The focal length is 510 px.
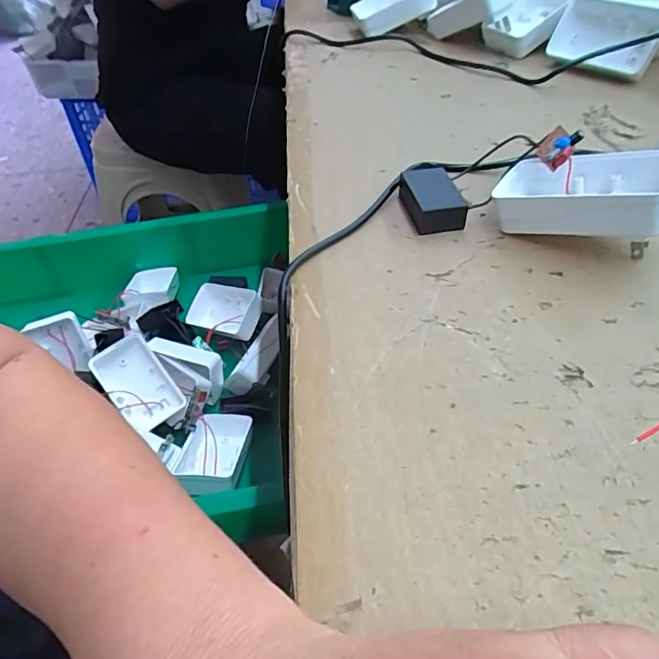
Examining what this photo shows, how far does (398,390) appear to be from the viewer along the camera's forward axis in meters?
0.227

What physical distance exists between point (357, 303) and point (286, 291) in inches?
1.62

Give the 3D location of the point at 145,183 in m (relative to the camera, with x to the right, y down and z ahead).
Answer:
(-0.384, -0.306, 1.063)

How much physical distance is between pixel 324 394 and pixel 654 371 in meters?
0.150

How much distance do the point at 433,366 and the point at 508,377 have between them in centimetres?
3.4

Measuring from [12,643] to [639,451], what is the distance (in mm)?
338

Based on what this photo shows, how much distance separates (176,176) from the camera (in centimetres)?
101.8

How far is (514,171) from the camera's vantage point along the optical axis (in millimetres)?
313

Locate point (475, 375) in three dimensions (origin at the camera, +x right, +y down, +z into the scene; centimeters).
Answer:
(6.7, 2.1, 23.1)

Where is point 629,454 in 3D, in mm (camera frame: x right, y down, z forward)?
(118, 49, 200)

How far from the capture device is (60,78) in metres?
1.399

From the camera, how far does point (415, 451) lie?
204 mm

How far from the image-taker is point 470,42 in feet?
1.775

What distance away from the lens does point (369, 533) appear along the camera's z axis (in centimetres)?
18.3

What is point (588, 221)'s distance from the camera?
268 millimetres

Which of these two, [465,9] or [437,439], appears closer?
[437,439]

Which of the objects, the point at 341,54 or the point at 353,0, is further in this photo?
the point at 353,0

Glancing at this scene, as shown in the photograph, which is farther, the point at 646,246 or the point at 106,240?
the point at 106,240

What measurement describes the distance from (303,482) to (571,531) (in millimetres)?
99

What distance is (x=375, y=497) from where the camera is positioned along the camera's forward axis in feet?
0.630

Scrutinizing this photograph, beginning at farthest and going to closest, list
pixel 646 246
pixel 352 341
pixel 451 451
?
pixel 646 246 > pixel 352 341 > pixel 451 451

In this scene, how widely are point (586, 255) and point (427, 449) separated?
16.3 cm

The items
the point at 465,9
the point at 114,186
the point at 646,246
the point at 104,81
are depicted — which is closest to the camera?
the point at 646,246
